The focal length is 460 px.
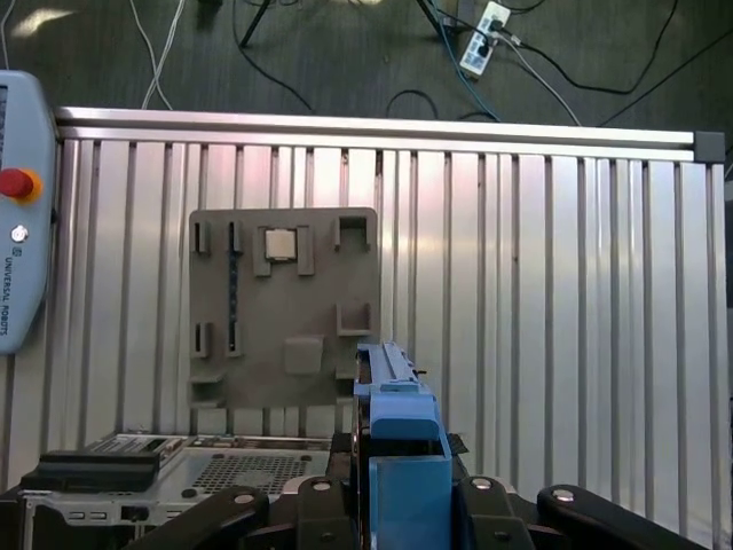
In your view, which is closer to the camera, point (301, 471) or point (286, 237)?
point (301, 471)

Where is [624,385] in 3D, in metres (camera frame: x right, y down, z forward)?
(0.304, 0.123, 0.524)

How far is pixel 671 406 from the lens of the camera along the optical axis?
525mm

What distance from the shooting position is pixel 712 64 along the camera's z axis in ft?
4.77

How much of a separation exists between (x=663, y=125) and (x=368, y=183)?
1.38m

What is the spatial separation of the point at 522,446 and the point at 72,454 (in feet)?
1.46

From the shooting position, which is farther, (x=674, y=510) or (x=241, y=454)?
(x=674, y=510)

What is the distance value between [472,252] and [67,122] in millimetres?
485

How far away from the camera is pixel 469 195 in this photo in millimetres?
528

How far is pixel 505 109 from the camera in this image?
1410 mm

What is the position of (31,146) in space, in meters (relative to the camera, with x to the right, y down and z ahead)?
(-0.347, -0.140, 0.469)

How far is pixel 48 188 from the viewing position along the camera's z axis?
0.47 meters

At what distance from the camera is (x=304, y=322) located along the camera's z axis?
0.50 m

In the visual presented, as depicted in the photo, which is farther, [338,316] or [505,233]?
[505,233]

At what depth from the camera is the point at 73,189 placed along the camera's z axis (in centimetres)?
50.4

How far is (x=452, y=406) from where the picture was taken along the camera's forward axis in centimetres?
51.2

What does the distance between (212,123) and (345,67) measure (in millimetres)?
1002
